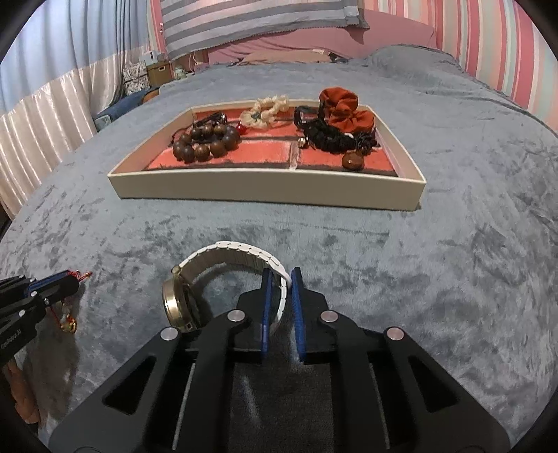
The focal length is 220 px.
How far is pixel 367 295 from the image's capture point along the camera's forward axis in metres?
0.125

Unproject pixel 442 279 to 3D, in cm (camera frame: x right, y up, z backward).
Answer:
(12.1, -4.3, -12.1)

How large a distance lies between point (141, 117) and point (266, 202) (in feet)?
2.073

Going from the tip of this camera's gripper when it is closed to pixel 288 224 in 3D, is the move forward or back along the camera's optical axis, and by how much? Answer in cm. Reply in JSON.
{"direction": "forward", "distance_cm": 4.3}

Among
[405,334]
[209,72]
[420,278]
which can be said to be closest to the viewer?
[405,334]

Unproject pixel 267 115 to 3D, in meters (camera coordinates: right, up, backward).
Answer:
(-0.017, 0.159, -0.295)

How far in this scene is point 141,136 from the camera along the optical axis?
380 mm

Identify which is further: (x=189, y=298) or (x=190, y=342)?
(x=189, y=298)

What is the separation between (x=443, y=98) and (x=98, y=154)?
0.948 meters

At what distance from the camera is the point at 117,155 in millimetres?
325

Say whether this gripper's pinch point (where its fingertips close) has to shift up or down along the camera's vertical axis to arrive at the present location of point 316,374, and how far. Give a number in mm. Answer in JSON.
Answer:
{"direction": "down", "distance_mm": 48}

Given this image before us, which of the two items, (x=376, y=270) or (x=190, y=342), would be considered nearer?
(x=190, y=342)

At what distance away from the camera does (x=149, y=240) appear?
0.537 ft

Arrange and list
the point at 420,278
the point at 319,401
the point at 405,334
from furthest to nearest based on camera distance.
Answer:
the point at 420,278 → the point at 319,401 → the point at 405,334

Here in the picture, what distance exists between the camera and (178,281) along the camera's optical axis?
10.7cm

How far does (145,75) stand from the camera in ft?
4.605

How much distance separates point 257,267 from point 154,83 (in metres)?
2.321

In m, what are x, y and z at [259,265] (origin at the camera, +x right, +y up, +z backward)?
(-0.012, -0.027, -0.132)

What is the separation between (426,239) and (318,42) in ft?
5.968

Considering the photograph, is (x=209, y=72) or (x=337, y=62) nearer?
(x=209, y=72)

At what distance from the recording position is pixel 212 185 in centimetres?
18.2

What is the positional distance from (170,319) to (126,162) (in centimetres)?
22.7

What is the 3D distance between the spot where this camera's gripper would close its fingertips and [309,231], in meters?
0.052

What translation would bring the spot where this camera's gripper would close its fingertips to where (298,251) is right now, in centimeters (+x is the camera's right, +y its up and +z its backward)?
(1.3, 1.5, -2.6)

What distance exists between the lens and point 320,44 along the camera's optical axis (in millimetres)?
1258

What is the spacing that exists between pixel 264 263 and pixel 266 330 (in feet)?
0.177

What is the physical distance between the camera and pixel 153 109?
22.63 inches
